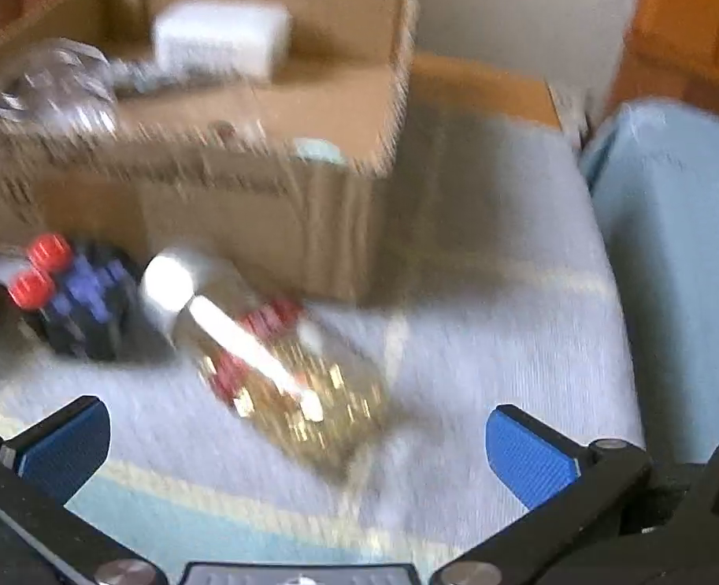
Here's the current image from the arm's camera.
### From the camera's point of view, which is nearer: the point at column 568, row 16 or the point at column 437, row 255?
The point at column 437, row 255.

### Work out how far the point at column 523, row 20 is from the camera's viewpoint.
Approximately 86.1 centimeters.

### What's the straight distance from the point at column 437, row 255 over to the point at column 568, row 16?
Approximately 75.1 centimeters.

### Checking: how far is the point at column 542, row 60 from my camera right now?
Approximately 90.3 centimeters.

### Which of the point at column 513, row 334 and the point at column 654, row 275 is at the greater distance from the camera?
The point at column 654, row 275.

